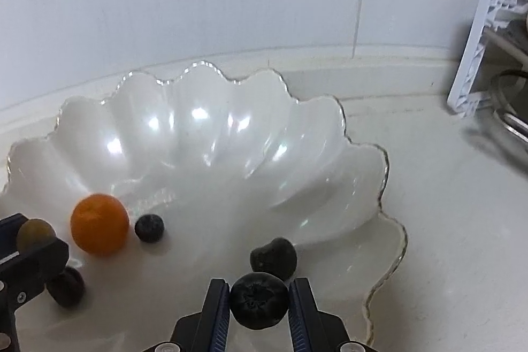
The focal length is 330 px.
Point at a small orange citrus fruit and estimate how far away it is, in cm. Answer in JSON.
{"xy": [99, 223], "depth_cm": 20.6}
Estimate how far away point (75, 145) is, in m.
0.25
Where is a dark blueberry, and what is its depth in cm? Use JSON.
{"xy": [258, 300], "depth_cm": 11.5}
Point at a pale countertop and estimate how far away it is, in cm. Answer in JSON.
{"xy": [495, 260], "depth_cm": 22.0}
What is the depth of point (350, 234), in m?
0.19
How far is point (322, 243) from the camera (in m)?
0.21
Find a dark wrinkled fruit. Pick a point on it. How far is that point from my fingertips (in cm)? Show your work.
Where the fingertips would meet: pixel (261, 290), depth ≈ 12.9 cm
Dark wrinkled fruit: pixel (274, 255), depth ≈ 19.9 cm
Forward = object depth - fingertip depth = 19.9 - 12.9 = 7.0 cm
Right of the fingertips ≈ 0.9 cm
Down from the fingertips ≈ -0.2 cm
Straight-line distance = √(forward² + right² + down²) = √(7.0² + 0.9² + (-0.2)²) = 7.1 cm
